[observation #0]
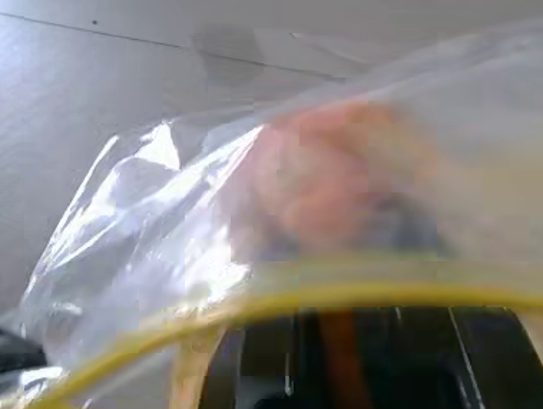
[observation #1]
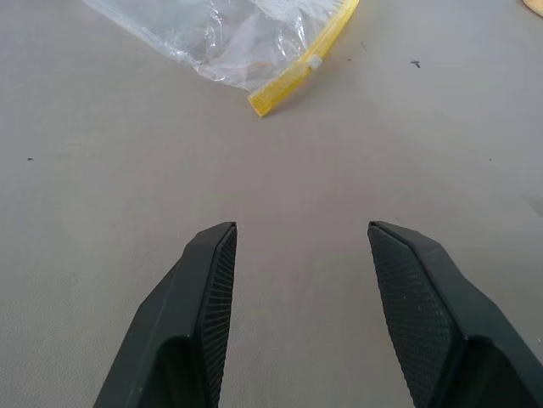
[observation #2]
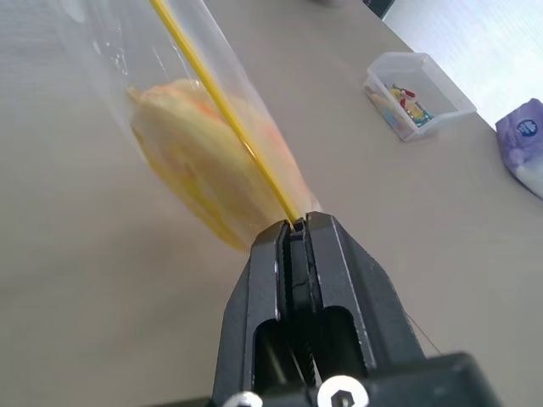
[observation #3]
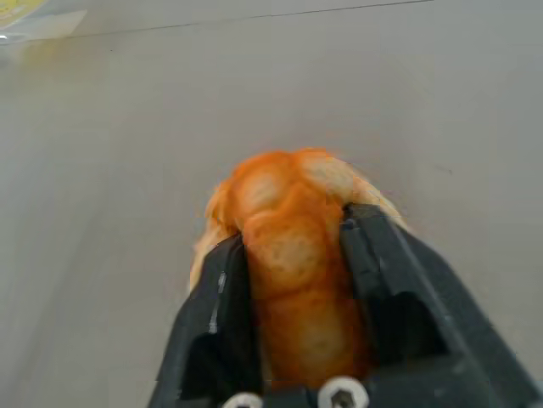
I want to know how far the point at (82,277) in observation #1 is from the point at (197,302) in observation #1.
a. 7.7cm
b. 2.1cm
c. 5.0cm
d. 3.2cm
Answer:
a
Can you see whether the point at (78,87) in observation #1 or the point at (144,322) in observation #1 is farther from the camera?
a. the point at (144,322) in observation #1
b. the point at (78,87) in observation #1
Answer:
b
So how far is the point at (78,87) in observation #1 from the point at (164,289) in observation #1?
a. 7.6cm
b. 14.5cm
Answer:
b
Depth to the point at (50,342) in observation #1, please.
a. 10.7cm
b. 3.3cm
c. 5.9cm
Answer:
a
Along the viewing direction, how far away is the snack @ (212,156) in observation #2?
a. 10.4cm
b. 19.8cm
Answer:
a
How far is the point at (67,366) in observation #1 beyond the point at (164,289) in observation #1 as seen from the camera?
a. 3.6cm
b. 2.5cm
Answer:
a
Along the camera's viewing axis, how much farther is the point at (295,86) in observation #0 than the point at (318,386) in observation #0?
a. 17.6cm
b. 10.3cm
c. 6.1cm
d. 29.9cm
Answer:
a
